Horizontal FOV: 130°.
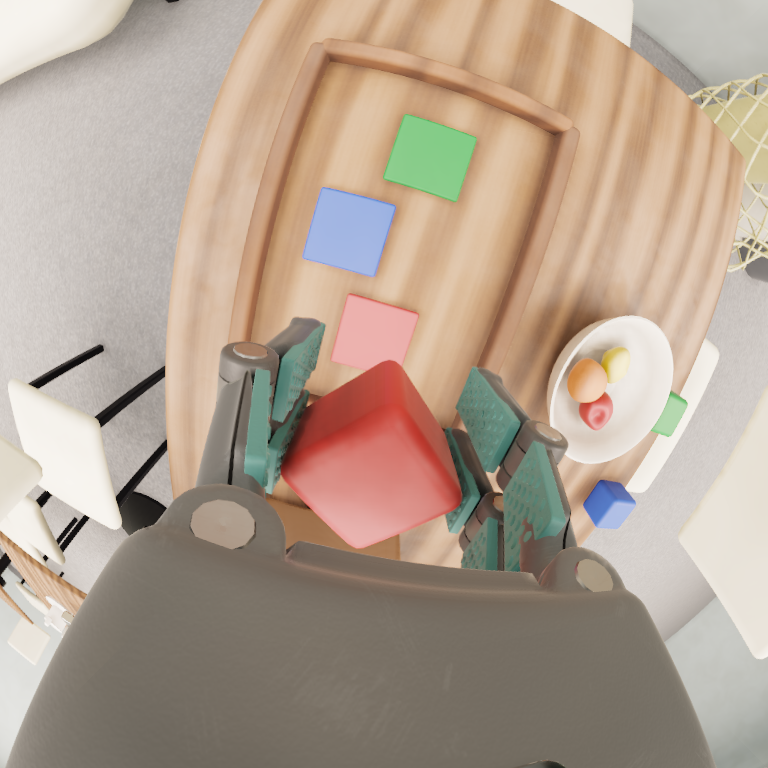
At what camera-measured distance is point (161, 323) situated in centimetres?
101.8

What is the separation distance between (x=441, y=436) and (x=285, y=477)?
6.1 cm

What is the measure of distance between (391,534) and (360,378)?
0.193 feet

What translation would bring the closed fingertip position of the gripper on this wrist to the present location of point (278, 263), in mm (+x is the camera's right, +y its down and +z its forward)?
(-85, -110, 124)

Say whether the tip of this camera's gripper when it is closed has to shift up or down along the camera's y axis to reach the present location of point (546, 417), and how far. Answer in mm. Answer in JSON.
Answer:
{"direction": "down", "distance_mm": 22}

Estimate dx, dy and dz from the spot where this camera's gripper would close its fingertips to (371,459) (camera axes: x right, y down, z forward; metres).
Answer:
(-0.003, 0.010, -0.031)

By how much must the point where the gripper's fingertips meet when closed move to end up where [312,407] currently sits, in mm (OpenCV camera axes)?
(-28, -3, 4)

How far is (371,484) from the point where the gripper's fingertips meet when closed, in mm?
33

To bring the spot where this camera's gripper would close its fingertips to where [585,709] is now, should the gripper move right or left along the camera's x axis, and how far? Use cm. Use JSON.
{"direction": "right", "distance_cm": 2.2}

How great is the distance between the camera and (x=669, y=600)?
2.100 meters

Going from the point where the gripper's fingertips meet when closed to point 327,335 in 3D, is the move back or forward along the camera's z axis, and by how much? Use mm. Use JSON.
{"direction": "forward", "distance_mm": 149}

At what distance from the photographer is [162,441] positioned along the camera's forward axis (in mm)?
1216

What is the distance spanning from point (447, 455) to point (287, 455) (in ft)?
0.185

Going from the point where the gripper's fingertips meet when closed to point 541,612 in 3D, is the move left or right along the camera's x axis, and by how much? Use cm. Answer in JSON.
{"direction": "right", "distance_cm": 2.0}

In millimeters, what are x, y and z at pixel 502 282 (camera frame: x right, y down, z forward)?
(98, -84, 259)

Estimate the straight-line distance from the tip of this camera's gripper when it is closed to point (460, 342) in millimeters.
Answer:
172

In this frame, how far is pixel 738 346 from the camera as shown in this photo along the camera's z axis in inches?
40.93

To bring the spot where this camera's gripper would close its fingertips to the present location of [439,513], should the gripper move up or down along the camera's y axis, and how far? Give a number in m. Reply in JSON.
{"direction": "down", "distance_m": 0.031}

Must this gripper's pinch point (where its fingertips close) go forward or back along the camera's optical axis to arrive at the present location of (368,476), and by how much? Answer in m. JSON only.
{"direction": "back", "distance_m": 0.028}

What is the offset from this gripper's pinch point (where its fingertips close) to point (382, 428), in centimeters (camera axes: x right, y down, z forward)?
(0.0, 0.0, -3.4)
